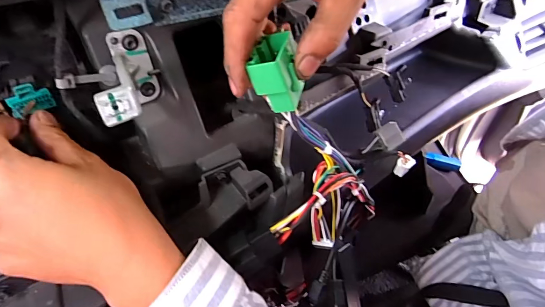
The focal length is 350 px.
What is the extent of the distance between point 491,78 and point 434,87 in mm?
63

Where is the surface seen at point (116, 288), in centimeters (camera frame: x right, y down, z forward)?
(-9.6, 8.2, 21.5)

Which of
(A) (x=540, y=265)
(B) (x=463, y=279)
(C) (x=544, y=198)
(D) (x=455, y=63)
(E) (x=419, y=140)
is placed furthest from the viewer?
(B) (x=463, y=279)

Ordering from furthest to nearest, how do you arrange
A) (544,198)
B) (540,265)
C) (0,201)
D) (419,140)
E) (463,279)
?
(463,279), (419,140), (544,198), (540,265), (0,201)

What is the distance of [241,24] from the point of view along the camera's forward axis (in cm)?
19.4

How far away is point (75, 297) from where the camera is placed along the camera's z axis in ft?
0.786

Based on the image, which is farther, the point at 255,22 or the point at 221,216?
the point at 221,216

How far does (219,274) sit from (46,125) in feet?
0.527

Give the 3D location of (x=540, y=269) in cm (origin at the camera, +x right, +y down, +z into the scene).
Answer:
(19.2, 8.3, 25.2)

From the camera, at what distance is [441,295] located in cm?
47.4

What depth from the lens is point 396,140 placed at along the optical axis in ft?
1.129

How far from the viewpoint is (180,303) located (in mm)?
205

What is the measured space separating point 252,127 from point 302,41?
121 mm

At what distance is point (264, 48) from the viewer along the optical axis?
223 mm

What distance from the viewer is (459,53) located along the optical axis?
1.457ft

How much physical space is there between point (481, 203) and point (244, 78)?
37.0 cm

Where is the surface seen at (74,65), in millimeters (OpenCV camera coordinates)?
(-154, -68, 273)

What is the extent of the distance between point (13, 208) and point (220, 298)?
128 millimetres

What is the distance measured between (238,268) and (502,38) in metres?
0.396

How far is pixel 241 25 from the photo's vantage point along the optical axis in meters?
0.194

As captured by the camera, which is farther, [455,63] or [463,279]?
[463,279]

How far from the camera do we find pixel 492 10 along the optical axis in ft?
1.404
